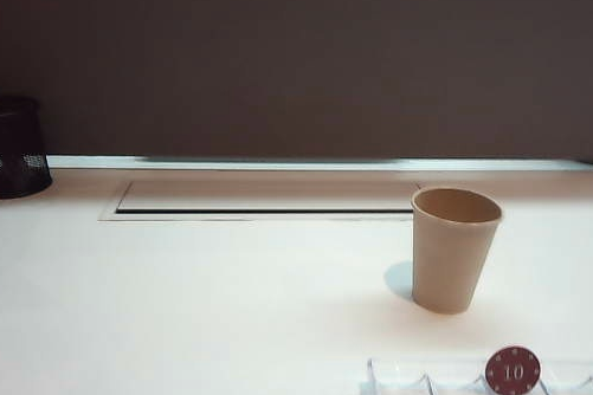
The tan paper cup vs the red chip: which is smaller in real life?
the red chip
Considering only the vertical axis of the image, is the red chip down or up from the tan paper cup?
down
